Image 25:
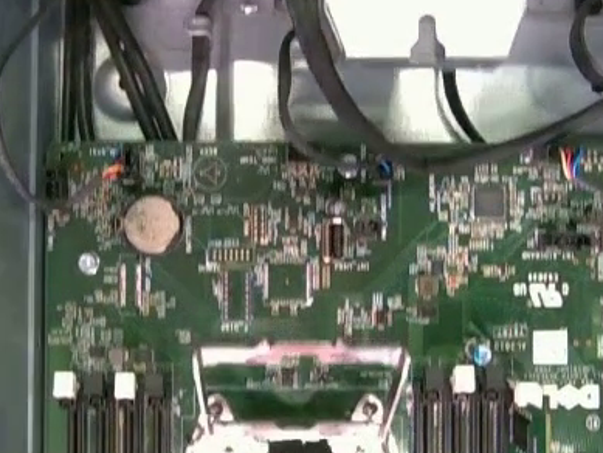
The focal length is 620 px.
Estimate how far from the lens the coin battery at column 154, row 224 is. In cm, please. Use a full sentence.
The depth at the coin battery at column 154, row 224 is 21.6 cm.
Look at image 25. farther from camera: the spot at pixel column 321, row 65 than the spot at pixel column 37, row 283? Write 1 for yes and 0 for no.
0
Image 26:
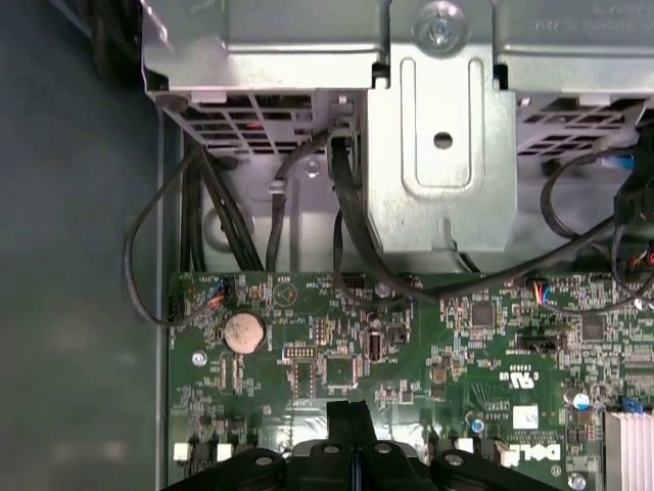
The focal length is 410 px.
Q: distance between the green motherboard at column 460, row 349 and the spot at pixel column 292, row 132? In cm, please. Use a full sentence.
The estimated distance from the spot at pixel column 292, row 132 to the green motherboard at column 460, row 349 is 13.7 cm.
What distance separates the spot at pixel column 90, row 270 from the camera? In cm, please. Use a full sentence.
The estimated depth of the spot at pixel column 90, row 270 from the camera is 14.6 cm.
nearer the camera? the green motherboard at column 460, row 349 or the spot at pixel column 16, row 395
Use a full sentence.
Of the green motherboard at column 460, row 349 and the spot at pixel column 16, row 395, the one in front from the camera's view is the spot at pixel column 16, row 395.
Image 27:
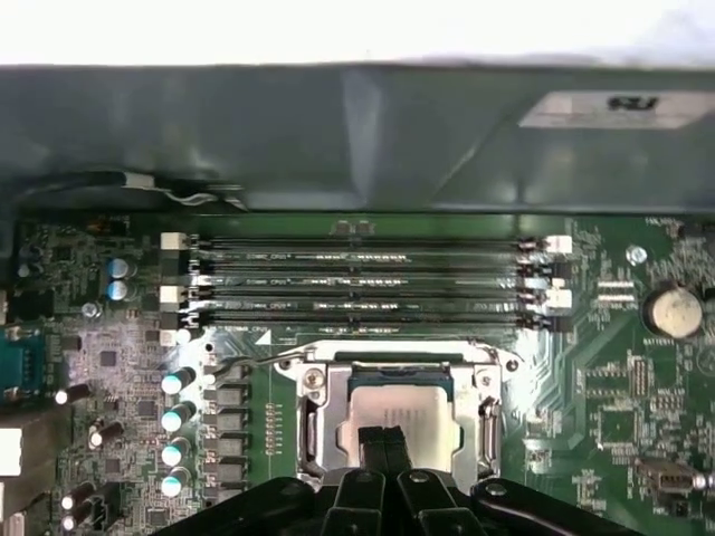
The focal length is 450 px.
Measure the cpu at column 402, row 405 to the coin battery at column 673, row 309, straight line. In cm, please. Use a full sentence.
The distance separating the cpu at column 402, row 405 and the coin battery at column 673, row 309 is roughly 11.6 cm.
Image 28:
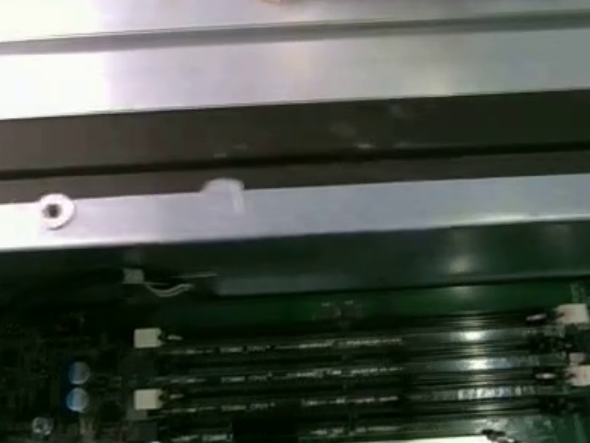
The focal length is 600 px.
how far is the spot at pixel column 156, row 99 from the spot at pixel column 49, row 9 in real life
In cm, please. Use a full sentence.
The direct distance between the spot at pixel column 49, row 9 and the spot at pixel column 156, row 99 works out to 7.0 cm.
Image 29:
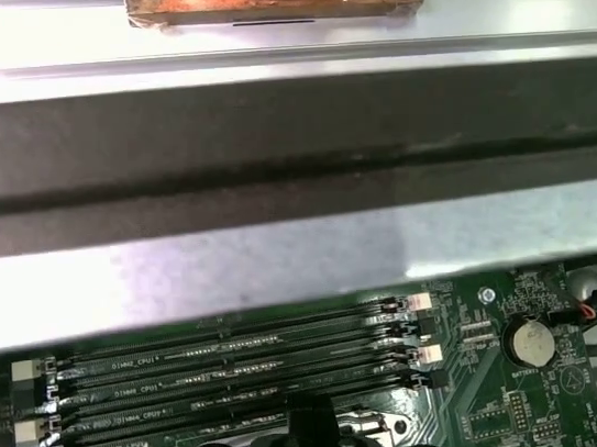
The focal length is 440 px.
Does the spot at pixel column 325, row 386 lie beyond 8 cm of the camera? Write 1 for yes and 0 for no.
1
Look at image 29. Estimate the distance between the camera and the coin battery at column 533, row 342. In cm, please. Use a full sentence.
The camera sees the coin battery at column 533, row 342 at a depth of 19.0 cm.
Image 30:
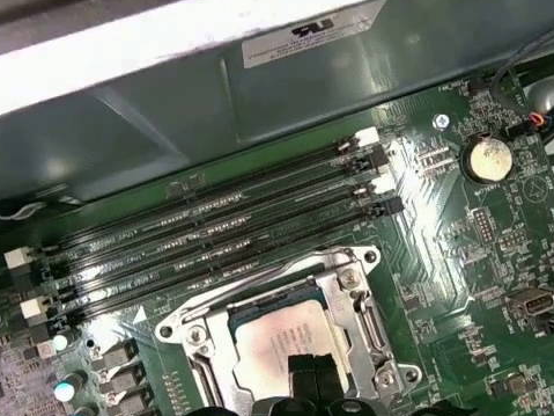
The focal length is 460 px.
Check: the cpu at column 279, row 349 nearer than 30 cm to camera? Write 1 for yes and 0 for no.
1
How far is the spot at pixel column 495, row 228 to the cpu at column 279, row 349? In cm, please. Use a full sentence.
Measured in 3D, the distance from the spot at pixel column 495, row 228 to the cpu at column 279, row 349 is 11.2 cm.
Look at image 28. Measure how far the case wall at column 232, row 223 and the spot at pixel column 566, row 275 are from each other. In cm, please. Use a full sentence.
The actual distance between the case wall at column 232, row 223 and the spot at pixel column 566, row 275 is close to 19.2 cm.
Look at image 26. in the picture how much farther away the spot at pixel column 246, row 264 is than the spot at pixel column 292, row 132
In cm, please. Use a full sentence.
From the camera, the spot at pixel column 246, row 264 is more distant than the spot at pixel column 292, row 132 by 4.0 cm.
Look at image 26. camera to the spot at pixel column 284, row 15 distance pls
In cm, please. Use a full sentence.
The estimated depth of the spot at pixel column 284, row 15 from the camera is 13.1 cm.
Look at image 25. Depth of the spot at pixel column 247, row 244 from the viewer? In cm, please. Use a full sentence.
The spot at pixel column 247, row 244 appears at a camera distance of 22.4 cm.
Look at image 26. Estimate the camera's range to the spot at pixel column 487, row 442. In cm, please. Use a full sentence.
The estimated depth of the spot at pixel column 487, row 442 from the camera is 19.6 cm.
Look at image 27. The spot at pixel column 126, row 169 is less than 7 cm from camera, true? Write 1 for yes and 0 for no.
0
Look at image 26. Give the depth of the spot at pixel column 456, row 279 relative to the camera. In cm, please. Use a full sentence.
The distance between the lens and the spot at pixel column 456, row 279 is 20.9 cm.
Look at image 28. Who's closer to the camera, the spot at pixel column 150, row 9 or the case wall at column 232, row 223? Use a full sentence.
From the camera's viewpoint, the closer of the spot at pixel column 150, row 9 and the case wall at column 232, row 223 is the case wall at column 232, row 223.
